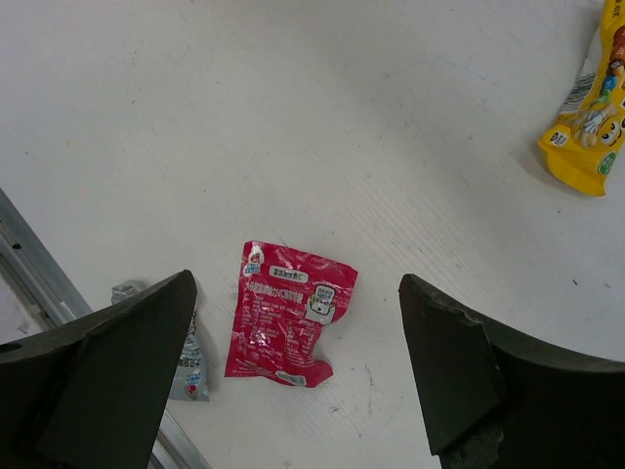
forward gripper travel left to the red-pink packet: 4.6 cm
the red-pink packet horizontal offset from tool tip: 1.1 cm to the left
